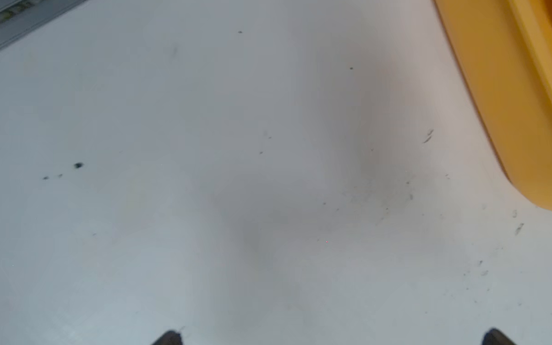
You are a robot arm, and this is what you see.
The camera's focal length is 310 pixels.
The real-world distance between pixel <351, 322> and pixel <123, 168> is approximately 15 cm.
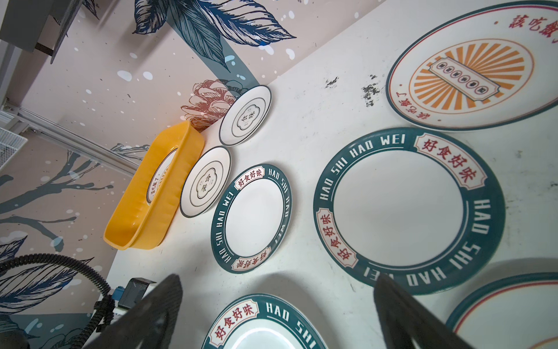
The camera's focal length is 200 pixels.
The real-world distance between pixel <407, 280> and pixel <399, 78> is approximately 25 cm.
